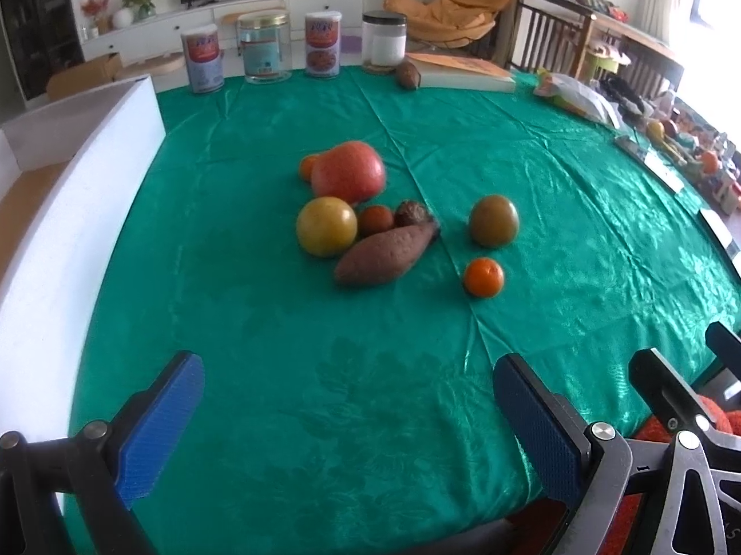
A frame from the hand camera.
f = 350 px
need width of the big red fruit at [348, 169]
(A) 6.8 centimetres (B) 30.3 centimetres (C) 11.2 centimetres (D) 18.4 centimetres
A
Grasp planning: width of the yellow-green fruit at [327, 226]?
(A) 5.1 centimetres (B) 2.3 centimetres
A
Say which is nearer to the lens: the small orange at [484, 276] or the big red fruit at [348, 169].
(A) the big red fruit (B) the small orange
B
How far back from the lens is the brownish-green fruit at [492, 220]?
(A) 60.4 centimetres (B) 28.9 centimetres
B
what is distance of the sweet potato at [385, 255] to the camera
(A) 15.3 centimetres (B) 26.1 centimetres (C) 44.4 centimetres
B
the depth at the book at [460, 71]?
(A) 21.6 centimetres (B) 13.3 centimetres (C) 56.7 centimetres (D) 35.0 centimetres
C
